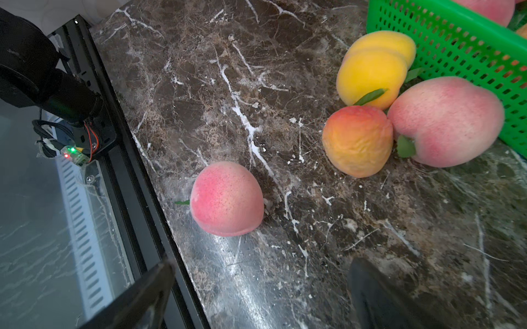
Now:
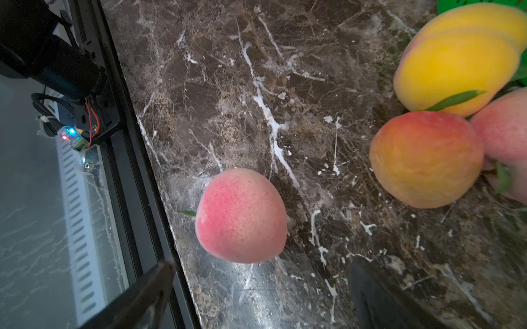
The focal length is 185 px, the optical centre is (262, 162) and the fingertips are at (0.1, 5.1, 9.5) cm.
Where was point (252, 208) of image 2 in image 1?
[233, 185]
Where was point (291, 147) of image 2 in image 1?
[265, 145]
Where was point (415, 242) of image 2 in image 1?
[363, 206]
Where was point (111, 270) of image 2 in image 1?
[116, 265]
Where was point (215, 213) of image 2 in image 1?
[205, 192]
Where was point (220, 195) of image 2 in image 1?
[208, 179]
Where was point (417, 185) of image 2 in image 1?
[351, 158]
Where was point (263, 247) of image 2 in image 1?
[244, 216]
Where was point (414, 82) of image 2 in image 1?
[347, 86]
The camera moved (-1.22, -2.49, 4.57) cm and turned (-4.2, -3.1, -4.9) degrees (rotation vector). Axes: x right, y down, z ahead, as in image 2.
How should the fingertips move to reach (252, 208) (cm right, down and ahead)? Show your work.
In image 1: (233, 185)
Lens distortion: small
Corrected for the turn = (233, 185) rotated by (4.2, 3.1, 4.9) degrees = (242, 169)
Disparity in y = 169 - 208 = -39 px
Pixels from centre = 169 - 162 = 7 px
Depth = (focal length * move down - pixels from centre * move ahead) / disparity = (185 * (-2.49) - 7 * 4.57) / (-39) = (-460.65 - 31.99) / (-39) = -492.64 / (-39) = 12.6 cm
Right of the camera ≈ -0.7 cm
Down from the camera ≈ 2.9 cm
From the fingertips = (right, down, depth) - fingertips = (-0.7, 2.9, 12.6) - (0.1, 5.1, 9.5) = (-0.8, -2.2, 3.1) cm
Is that point where the fingertips would close? no
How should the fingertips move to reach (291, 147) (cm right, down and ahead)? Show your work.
In image 1: (265, 145)
Lens distortion: small
Corrected for the turn = (265, 145) rotated by (4.2, 3.1, 4.9) degrees = (277, 132)
Disparity in y = 132 - 147 = -15 px
Pixels from centre = 132 - 162 = -30 px
Depth = (focal length * move down - pixels from centre * move ahead) / disparity = (185 * (-2.49) - (-30) * 4.57) / (-15) = (-460.65 - (-137.1)) / (-15) = -323.55 / (-15) = 21.6 cm
Right of the camera ≈ 3.4 cm
Down from the camera ≈ -1.6 cm
From the fingertips = (right, down, depth) - fingertips = (3.4, -1.6, 21.6) - (0.1, 5.1, 9.5) = (3.3, -6.7, 12.1) cm
Is that point where the fingertips would close? no
